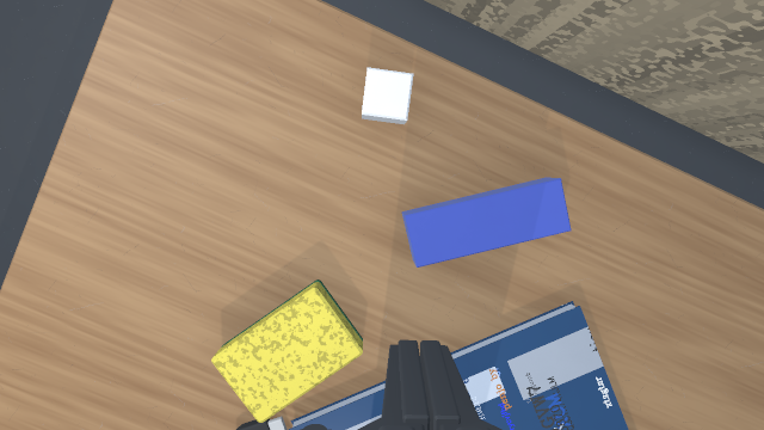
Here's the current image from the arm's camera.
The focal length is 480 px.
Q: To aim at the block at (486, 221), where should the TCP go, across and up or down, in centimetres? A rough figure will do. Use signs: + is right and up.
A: [6, 1]
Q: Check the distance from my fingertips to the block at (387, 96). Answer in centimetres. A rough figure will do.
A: 23
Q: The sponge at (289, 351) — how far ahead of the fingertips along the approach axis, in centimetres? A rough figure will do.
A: 20
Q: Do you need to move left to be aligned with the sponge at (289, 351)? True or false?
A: true
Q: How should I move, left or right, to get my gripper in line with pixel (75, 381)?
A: left
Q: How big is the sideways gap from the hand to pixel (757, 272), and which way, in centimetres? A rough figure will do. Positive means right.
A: 28
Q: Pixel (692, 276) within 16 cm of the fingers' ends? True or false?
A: false
